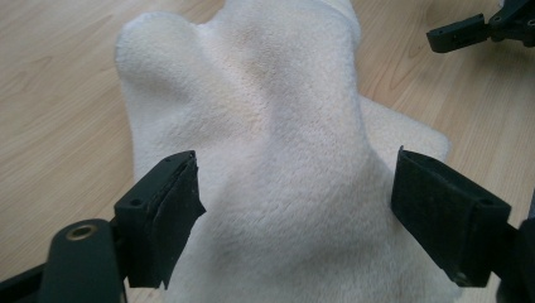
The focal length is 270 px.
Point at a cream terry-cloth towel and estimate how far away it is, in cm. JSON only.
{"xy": [239, 82], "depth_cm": 17.0}
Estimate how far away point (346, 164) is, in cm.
10.5
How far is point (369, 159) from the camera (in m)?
0.106
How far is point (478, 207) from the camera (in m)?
0.063
